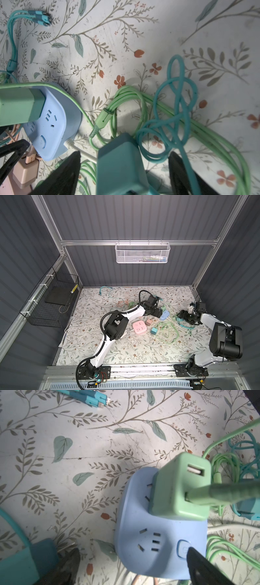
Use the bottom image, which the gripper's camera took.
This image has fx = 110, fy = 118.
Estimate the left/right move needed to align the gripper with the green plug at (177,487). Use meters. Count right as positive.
0.028
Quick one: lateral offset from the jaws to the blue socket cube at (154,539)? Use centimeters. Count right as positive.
2.1
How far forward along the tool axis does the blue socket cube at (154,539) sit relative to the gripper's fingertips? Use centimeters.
1.4
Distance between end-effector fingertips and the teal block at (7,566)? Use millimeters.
84
